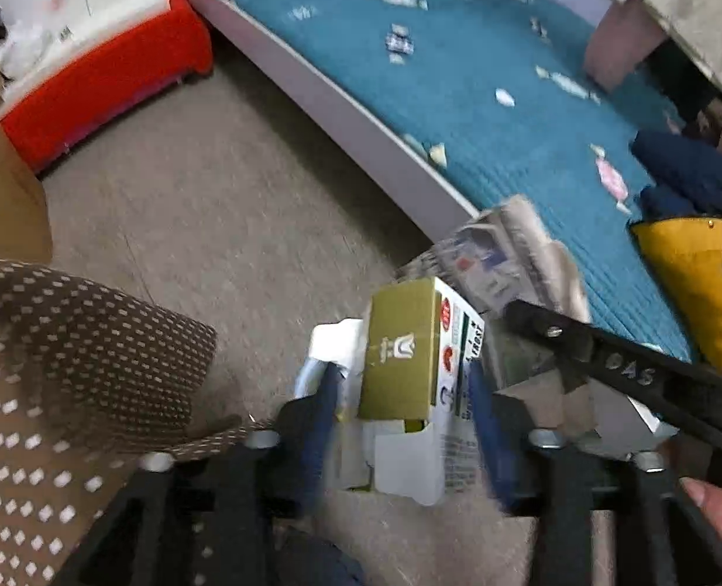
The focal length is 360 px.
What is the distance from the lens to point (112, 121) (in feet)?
3.247

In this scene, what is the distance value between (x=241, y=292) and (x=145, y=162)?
58.4cm

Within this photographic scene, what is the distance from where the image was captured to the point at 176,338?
0.305 meters

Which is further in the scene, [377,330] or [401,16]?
[401,16]

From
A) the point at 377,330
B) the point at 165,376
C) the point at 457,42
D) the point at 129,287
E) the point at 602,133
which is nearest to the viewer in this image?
the point at 377,330

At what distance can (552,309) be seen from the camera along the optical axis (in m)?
0.166

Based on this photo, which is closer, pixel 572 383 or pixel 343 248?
pixel 572 383

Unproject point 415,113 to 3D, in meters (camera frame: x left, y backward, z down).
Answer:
(-0.081, -0.519, -0.287)

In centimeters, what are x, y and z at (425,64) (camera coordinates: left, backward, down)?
(-11.3, -58.3, -44.0)

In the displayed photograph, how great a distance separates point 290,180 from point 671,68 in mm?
1284

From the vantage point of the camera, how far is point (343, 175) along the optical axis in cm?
97.8

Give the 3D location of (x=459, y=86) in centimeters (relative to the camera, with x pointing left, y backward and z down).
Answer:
(-17.3, -56.2, -37.9)

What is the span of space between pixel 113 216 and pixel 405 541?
114.6 cm

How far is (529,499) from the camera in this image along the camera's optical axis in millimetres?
60

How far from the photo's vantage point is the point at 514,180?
478 mm

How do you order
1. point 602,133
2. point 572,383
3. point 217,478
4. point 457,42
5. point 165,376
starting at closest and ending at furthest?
1. point 217,478
2. point 572,383
3. point 165,376
4. point 602,133
5. point 457,42

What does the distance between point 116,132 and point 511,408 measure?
141.6cm

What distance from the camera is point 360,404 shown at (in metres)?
0.115

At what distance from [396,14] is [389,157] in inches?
17.87

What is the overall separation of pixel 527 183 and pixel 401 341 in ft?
1.538

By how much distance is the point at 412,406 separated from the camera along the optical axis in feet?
0.339

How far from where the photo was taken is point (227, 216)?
2.952 ft

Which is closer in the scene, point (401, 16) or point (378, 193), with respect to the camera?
point (401, 16)
